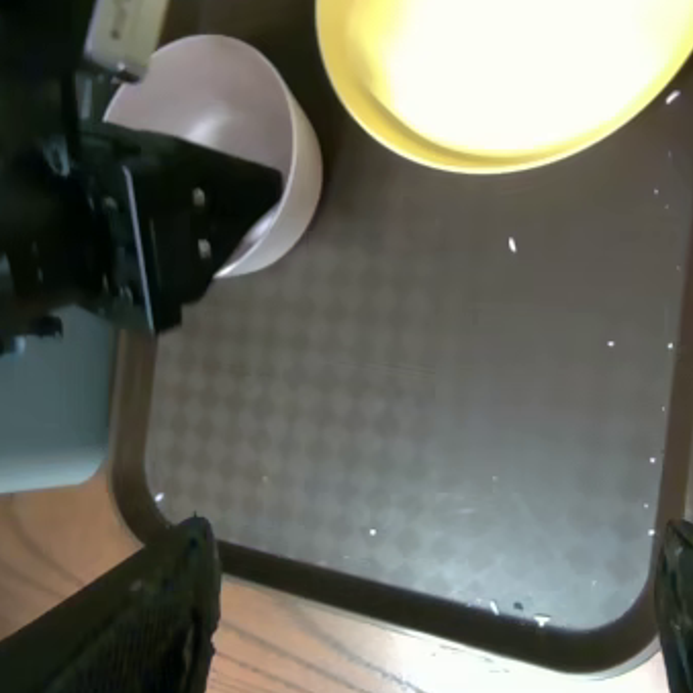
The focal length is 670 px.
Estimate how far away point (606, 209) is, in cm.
29.1
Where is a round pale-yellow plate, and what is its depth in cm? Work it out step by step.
Position in the image: (497, 64)
Edge pixels: (328, 71), (675, 71)
Size in the image = 675 - 328 = 347 px
Physical size ≈ 15.9 cm
Distance = focal length · physical size / size in the image = 670 · 15.9 / 347 = 30.7 cm
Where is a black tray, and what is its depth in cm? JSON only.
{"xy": [424, 481], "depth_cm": 31.5}
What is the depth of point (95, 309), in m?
0.250
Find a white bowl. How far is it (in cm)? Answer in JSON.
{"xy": [211, 99], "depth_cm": 35.7}
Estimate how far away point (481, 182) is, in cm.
31.1
